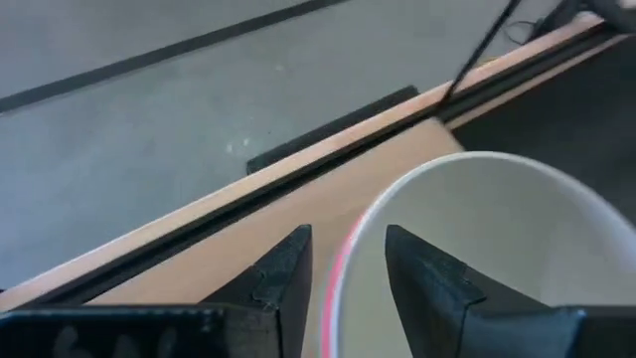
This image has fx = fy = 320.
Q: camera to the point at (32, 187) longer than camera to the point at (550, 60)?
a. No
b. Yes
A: b
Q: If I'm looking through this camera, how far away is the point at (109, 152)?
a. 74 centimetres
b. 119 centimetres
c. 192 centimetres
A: b
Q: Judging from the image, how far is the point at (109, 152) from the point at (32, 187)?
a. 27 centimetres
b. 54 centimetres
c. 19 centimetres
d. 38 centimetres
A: a
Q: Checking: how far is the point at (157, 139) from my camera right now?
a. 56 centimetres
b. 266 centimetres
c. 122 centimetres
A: c
